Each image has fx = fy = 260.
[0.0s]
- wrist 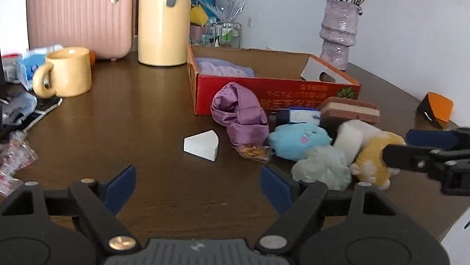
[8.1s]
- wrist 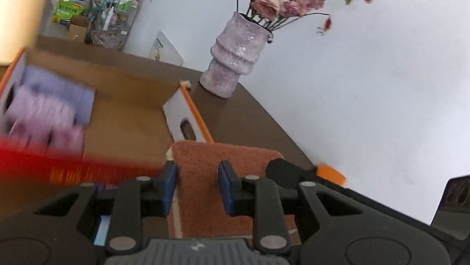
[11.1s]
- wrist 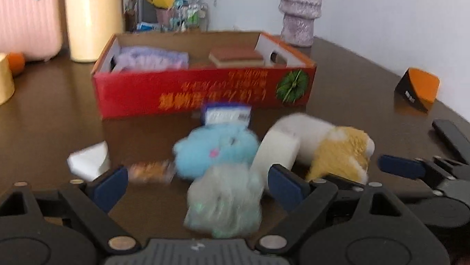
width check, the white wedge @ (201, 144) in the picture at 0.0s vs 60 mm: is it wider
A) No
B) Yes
A
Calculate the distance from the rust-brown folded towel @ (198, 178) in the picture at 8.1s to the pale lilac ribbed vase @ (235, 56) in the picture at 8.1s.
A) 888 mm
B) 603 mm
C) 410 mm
B
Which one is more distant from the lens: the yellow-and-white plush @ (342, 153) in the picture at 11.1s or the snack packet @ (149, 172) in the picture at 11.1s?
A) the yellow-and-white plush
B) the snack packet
B
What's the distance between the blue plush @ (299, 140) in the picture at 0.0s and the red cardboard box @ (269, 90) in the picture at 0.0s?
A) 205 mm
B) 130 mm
B
